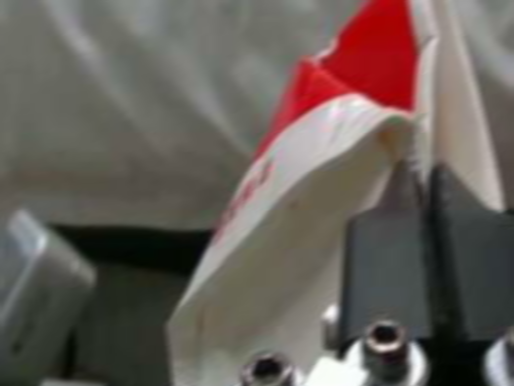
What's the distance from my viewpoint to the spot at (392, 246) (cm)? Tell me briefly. 11.2 cm from the camera.
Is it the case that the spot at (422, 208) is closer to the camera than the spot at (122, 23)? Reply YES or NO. YES.
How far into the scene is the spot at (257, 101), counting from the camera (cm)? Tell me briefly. Approximately 44.5 cm.
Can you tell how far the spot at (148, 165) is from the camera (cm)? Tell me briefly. I'd say 49.9 cm.
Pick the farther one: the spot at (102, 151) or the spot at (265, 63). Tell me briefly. Looks like the spot at (102, 151).
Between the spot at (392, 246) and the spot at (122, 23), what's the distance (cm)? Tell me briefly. About 38.2 cm apart.
